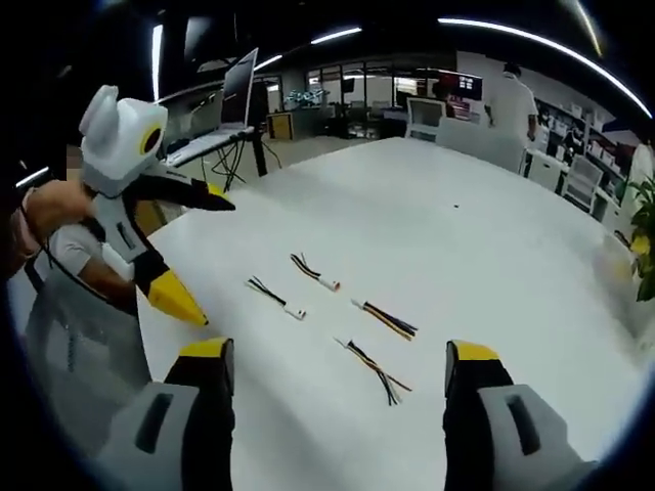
Depth reading at the spot at (x=425, y=104)? A rough figure will do. 1933 mm
what is the distance from camera to the spot at (x=395, y=256) minus the distance to the spot at (x=419, y=390)
A rough figure will do. 147 mm
Determine whether the spot at (x=446, y=150) or the spot at (x=481, y=262) is closer to the camera. the spot at (x=481, y=262)
Kindly provide the distance between the spot at (x=395, y=256) and the spot at (x=362, y=209). A rough figure will do. 144 mm
What's the range from the camera to the spot at (x=362, y=209)? A rough figure will do. 414 mm
Determine whether the spot at (x=317, y=225) is located at a distance greater than 800 mm from the camera. (Y/N) N
How far apart, point to point, are the spot at (x=317, y=225) and the spot at (x=446, y=150)? A rough figure will do. 830 mm
